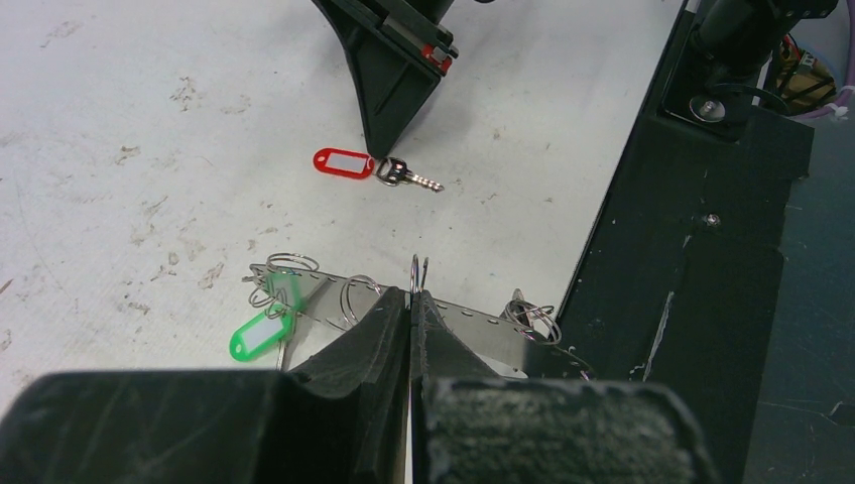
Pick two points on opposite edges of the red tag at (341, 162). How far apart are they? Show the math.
Physical size ≈ 4.8 cm
Opposite edges: (315, 158), (373, 168)
Size in pixels = √((373 − 315)² + (168 − 158)²) = 59 px
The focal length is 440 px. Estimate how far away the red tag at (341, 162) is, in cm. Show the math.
Distance = focal length × physical size / size in pixels = 440 × 4.8 / 59 = 35.8 cm
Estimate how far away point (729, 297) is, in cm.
31.0
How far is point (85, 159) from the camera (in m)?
0.34
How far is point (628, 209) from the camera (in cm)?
33.6
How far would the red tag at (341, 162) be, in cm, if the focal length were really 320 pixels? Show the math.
Distance = focal length × physical size / size in pixels = 320 × 4.8 / 59 = 26.0 cm
